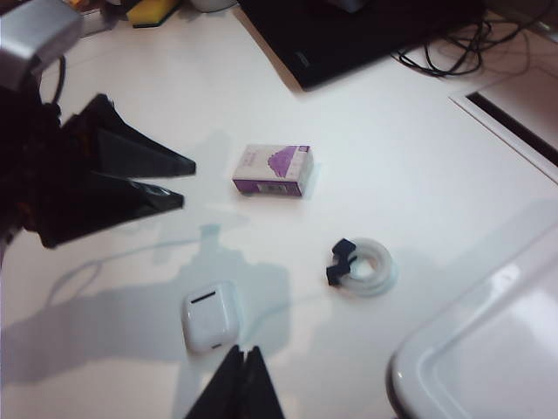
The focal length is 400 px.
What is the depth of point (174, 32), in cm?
76.9
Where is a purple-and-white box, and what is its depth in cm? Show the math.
Location: (270, 169)
Edges: (235, 169), (310, 171)
Size in the image = sqrt((310 - 235)^2 + (171 - 169)^2) = 75 px
Physical size ≈ 8.0 cm
Depth = focal length * physical size / size in the image = 400 * 8.0 / 75 = 42.7 cm
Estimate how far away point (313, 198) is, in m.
0.41
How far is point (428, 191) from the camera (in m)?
0.38
